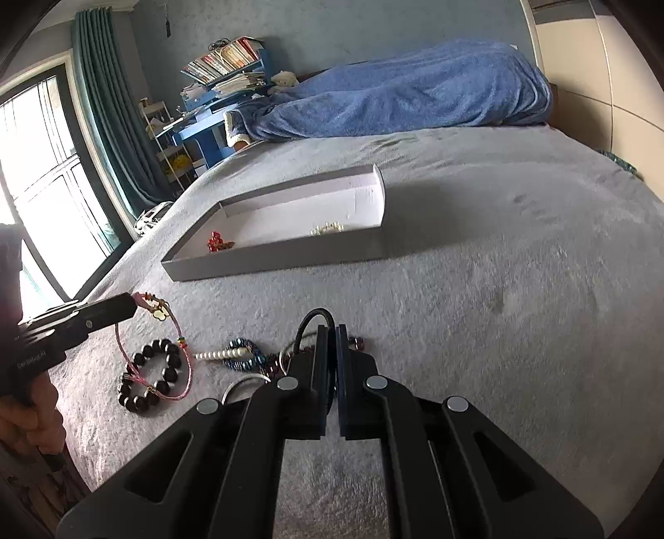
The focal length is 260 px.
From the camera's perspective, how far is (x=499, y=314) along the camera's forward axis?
15.8cm

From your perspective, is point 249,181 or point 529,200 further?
point 249,181

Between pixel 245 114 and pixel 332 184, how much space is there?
2.928 feet

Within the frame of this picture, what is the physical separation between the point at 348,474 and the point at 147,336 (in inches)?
10.44

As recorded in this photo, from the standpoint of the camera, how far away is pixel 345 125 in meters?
0.87

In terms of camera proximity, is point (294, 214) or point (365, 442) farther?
point (294, 214)

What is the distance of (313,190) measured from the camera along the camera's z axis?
40.0cm

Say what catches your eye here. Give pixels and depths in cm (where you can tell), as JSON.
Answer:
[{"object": "pink cord bracelet", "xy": [182, 353]}, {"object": "grey cover", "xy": [518, 290], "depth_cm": 16.7}, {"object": "black bead bracelet", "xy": [151, 379]}]

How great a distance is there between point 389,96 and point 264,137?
1.785 feet

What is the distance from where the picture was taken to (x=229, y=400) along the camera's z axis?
0.529 ft

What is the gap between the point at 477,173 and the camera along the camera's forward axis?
1.167 ft

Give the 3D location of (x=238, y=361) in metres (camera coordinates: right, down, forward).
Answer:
(-0.072, 0.071, 0.186)

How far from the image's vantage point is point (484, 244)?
0.22 metres

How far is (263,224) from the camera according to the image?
373mm

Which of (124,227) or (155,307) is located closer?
(155,307)

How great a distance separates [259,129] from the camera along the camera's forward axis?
0.96m

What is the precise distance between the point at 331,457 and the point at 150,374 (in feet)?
0.65

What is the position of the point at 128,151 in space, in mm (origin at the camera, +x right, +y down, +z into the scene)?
(-1562, -944, 1361)
